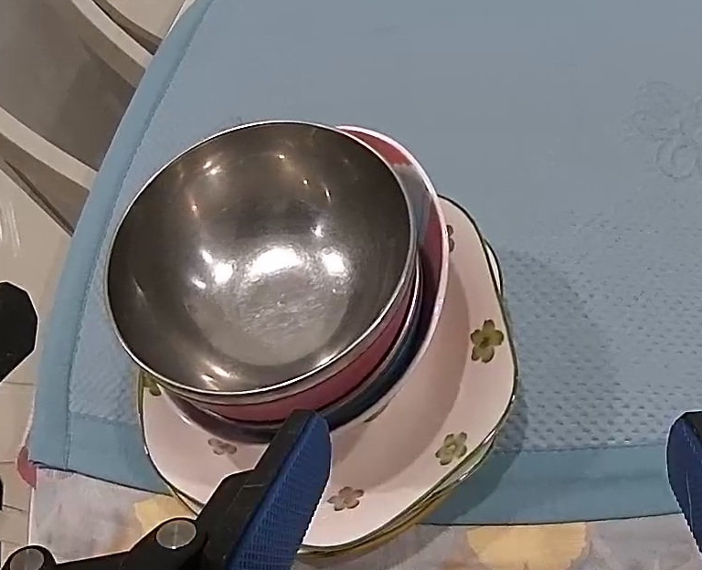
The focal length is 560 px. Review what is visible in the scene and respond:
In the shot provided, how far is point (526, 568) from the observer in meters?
0.24

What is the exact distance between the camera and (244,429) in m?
0.21

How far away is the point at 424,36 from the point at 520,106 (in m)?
0.11

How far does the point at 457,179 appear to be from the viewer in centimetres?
34.0

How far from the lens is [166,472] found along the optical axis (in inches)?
9.80

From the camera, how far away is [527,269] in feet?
0.98

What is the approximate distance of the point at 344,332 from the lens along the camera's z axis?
0.684ft

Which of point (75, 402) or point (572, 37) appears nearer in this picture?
point (75, 402)

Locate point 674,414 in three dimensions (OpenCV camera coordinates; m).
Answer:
(0.158, 0.067, 0.242)

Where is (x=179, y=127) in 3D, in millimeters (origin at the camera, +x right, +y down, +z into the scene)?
(-144, -124, 431)

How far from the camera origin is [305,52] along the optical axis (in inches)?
17.25

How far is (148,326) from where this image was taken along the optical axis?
0.20m

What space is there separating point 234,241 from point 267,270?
1.9 cm

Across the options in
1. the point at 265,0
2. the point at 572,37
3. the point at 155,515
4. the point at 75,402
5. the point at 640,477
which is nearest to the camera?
the point at 640,477

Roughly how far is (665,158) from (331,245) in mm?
233

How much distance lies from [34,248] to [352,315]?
40.5 centimetres

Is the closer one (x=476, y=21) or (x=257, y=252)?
(x=257, y=252)

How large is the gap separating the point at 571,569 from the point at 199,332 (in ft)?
0.66

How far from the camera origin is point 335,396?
0.642 ft

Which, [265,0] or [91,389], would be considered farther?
[265,0]

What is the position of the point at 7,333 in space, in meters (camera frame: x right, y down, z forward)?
(-0.086, 0.012, 0.120)

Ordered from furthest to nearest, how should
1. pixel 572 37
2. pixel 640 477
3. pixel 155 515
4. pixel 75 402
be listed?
pixel 572 37, pixel 75 402, pixel 155 515, pixel 640 477

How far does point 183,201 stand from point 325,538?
0.15 meters
